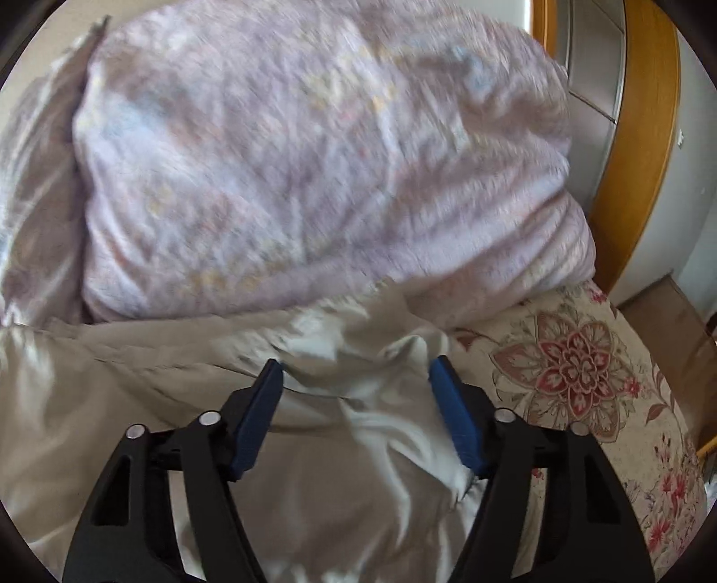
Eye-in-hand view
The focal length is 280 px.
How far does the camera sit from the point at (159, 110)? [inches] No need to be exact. 5 in
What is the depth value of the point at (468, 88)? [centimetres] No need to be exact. 16 cm
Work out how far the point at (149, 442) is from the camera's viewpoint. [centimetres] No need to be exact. 6 cm
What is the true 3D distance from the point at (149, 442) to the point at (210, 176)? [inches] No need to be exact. 6 in
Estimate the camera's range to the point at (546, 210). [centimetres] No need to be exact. 21 cm
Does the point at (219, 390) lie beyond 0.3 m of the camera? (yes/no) no
